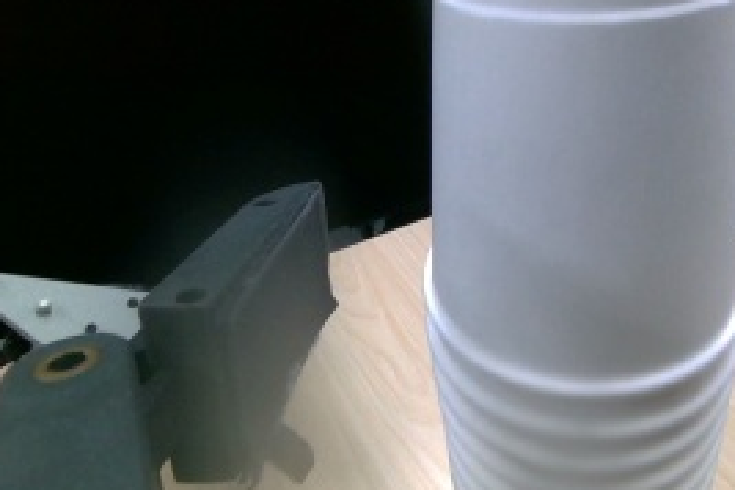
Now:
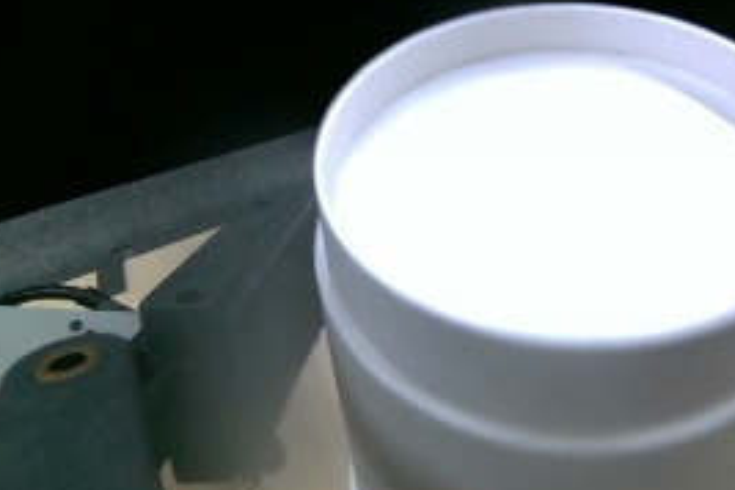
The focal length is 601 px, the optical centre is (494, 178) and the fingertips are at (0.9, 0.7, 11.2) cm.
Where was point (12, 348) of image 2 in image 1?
[78, 316]
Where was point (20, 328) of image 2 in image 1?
[85, 301]
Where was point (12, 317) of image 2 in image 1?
[79, 292]
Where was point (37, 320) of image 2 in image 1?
[100, 295]
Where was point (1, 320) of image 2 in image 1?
[70, 293]
